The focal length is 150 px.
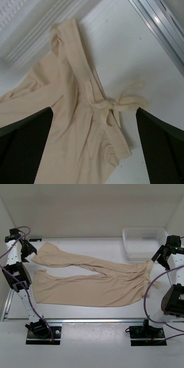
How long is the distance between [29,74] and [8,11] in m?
0.12

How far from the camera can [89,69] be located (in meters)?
0.30

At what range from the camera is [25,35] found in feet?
0.98

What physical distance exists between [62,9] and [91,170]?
1.191ft

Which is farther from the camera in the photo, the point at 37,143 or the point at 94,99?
the point at 94,99

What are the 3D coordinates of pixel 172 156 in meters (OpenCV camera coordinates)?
(0.041, 0.033, 0.074)

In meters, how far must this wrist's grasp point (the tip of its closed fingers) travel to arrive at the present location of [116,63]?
0.17

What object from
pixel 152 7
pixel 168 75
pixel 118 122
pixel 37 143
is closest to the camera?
pixel 37 143

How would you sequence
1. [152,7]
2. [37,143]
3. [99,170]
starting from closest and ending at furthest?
[37,143] < [152,7] < [99,170]

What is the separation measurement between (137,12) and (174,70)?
13.0 cm

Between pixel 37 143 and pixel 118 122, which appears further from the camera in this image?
pixel 118 122

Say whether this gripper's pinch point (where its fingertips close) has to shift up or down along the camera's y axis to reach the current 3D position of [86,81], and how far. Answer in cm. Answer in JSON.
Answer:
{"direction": "up", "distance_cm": 4.0}

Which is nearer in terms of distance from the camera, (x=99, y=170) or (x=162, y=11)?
(x=162, y=11)

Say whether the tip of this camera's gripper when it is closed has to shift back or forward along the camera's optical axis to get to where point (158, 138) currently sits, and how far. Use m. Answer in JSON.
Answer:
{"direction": "back", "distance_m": 0.057}

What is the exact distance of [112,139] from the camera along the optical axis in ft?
1.12

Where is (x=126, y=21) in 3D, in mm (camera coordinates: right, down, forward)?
(62, -130, 271)

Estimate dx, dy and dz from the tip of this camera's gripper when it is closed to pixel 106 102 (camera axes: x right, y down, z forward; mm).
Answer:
(30, 3, 168)

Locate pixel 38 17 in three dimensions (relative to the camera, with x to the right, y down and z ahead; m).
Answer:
(-0.098, -0.138, 0.282)

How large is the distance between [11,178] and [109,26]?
26.8cm

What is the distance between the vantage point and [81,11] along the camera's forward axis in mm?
277

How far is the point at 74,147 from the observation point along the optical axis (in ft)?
1.17

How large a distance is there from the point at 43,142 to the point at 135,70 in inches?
8.75

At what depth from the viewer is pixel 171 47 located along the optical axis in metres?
0.28

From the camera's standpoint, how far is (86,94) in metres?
0.32

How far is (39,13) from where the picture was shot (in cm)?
27.9

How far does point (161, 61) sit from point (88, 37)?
0.482 feet

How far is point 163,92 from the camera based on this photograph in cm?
29.6
